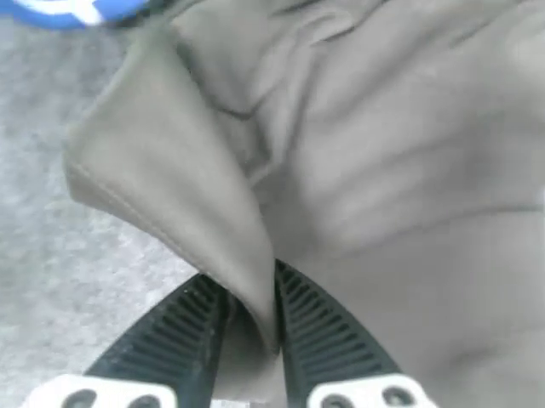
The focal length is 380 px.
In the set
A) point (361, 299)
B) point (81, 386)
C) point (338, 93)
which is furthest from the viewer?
point (361, 299)

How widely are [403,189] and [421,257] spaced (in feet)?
0.104

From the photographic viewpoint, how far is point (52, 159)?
14.7 centimetres

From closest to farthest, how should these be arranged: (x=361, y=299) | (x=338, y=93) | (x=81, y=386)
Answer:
(x=81, y=386), (x=338, y=93), (x=361, y=299)

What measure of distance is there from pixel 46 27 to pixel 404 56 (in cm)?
12.9

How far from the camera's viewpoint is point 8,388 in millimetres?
173

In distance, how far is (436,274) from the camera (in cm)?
17.2

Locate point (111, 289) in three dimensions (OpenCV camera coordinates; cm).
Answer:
(-7.3, 3.6, 16.5)

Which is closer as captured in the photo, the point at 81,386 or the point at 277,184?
the point at 81,386

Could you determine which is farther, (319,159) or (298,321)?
(319,159)

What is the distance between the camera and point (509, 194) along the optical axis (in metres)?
0.169

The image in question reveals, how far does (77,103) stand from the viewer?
0.142m

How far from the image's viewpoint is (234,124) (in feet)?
0.472

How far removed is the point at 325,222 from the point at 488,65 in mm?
89

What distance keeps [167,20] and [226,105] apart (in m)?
0.035

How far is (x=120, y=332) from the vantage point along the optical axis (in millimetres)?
172

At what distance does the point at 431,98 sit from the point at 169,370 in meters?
0.135

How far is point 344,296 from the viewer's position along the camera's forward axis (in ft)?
0.562

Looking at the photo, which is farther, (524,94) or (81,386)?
(524,94)

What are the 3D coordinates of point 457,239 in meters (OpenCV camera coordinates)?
(0.079, 0.016, 0.173)

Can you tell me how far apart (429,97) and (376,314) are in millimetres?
97

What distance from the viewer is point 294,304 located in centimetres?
10.6

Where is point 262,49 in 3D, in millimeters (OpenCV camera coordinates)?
(-7, -57, 141)
